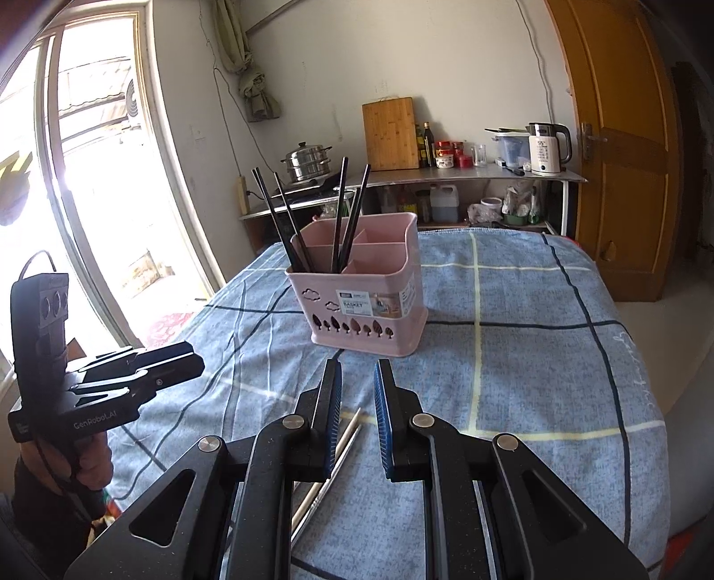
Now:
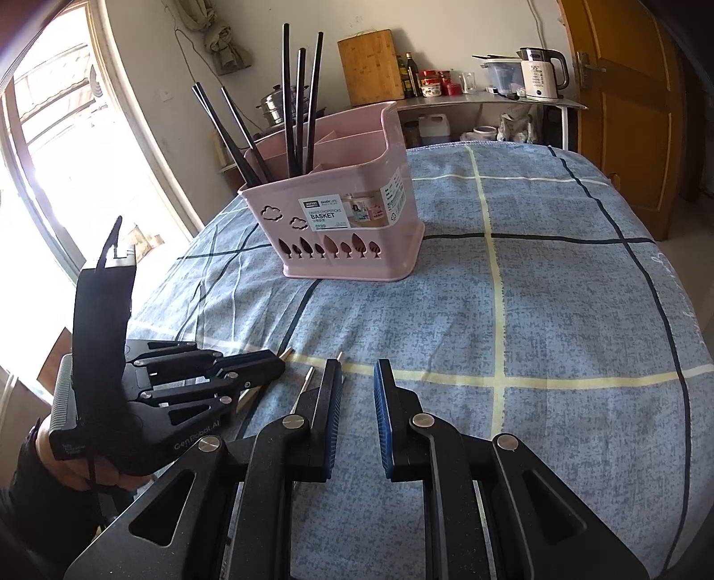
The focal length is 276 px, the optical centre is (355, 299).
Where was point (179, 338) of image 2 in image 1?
[215, 380]
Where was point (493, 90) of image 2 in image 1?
[502, 163]
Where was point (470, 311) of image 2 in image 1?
[455, 384]
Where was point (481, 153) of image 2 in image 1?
[482, 241]
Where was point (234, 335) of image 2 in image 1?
[270, 386]
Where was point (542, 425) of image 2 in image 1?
hidden
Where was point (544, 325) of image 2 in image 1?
[508, 395]
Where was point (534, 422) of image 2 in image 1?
hidden
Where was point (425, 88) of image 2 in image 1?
[439, 159]
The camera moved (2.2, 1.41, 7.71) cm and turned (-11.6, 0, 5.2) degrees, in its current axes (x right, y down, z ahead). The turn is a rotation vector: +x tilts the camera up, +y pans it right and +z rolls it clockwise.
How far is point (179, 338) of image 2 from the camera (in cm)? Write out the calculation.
Match in image 1: (215, 380)
Lens distortion: too large to triangulate
Estimated depth ≈ 27.5 cm
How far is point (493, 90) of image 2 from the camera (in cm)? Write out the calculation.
Match in image 1: (502, 163)
Lens distortion: too large to triangulate
Estimated depth ≈ 88.9 cm
